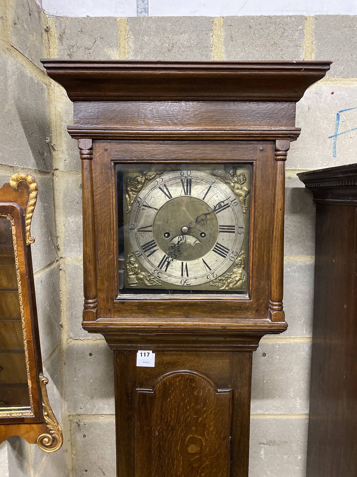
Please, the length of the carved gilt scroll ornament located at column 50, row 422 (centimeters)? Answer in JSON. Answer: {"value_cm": 17.9}
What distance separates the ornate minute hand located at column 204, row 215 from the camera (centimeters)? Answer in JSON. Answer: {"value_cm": 93.9}
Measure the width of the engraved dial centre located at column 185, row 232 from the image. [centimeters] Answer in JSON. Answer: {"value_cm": 15.1}
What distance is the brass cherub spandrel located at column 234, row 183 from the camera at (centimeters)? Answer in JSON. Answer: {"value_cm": 92.9}
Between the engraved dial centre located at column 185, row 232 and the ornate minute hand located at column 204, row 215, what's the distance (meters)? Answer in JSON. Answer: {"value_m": 0.059}
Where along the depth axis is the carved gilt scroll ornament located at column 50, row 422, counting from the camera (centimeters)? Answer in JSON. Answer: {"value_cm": 94.2}
